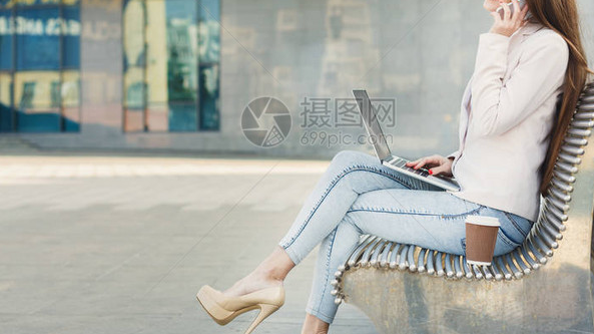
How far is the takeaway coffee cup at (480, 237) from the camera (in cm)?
261.9
